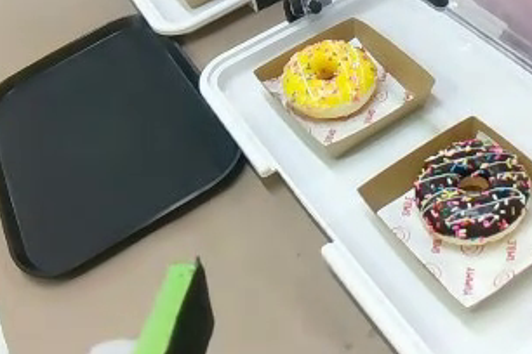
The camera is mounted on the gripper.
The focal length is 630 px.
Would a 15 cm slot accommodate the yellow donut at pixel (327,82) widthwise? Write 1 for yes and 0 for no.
1
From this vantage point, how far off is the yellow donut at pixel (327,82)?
Looks like 62.3 cm.
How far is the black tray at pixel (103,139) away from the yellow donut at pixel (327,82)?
Estimated: 27.4 cm.
